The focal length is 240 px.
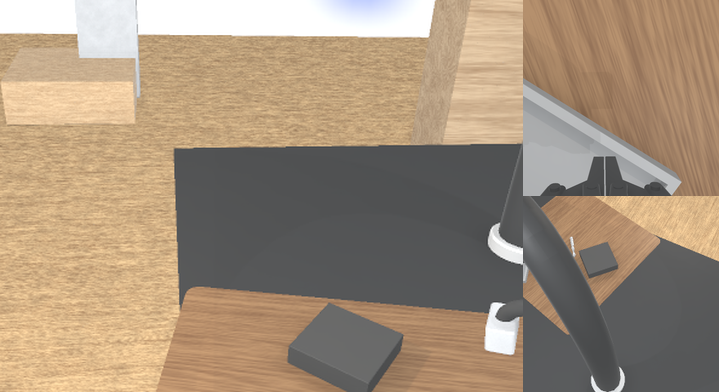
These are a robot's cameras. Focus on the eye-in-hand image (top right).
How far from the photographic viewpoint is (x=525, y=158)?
0.552ft

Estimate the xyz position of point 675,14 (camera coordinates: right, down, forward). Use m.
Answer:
(0.036, -0.054, 0.163)

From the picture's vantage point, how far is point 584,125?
0.157 metres

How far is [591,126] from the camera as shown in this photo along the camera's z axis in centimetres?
15.8

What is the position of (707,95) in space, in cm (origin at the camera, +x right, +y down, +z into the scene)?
(5.9, -0.2, 17.4)

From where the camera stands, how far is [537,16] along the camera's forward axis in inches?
6.17

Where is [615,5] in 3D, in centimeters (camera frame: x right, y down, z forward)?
(-0.4, -6.1, 15.9)

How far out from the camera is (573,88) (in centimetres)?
16.6

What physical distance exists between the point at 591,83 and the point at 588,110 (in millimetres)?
20

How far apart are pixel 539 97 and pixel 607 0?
7.6 cm

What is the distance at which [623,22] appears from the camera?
0.161 metres

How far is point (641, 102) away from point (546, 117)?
6.6 centimetres

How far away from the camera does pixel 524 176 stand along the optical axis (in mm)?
170

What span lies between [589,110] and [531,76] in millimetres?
46

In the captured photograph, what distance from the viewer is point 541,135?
167mm

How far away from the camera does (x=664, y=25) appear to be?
0.164 metres

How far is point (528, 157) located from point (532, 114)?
0.104ft
